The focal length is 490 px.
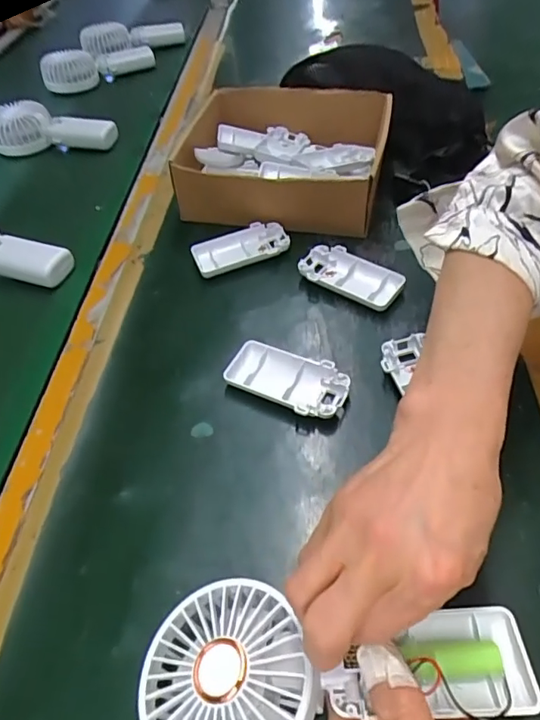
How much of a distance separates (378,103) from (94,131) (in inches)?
15.48

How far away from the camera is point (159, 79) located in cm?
90.8

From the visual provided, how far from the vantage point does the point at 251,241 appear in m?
0.518

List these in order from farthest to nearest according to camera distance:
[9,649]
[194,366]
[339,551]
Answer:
[194,366] → [9,649] → [339,551]

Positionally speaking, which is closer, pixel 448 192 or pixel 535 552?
pixel 535 552

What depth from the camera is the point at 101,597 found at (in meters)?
0.306

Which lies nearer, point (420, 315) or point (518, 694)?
point (518, 694)

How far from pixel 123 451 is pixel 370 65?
0.619 meters

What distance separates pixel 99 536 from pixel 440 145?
53.7 centimetres

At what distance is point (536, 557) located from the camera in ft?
0.992

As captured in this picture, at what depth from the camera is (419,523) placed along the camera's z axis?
0.204m

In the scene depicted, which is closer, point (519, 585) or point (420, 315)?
point (519, 585)

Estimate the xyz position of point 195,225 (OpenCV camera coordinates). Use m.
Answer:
(-0.083, -0.150, 0.554)

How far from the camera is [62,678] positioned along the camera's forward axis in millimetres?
279

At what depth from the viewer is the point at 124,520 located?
0.334 meters

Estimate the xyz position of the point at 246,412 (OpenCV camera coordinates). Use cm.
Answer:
(-1.9, 4.1, 38.9)

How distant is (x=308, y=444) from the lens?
0.365 meters

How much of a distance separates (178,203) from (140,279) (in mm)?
101

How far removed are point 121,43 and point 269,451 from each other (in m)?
0.939

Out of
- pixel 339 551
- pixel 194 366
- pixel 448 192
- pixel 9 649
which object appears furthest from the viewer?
pixel 194 366

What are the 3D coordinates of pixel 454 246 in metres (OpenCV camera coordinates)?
(0.114, -0.070, 0.306)

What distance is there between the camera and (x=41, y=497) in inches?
13.77

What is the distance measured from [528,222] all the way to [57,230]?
32.93 inches
